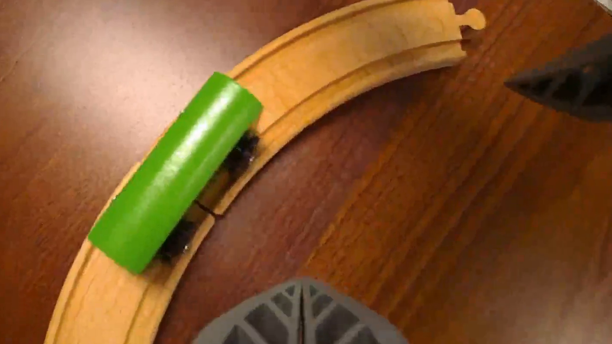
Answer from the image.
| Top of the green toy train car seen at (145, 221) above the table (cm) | 4 |
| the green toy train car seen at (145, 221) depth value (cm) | 14 |
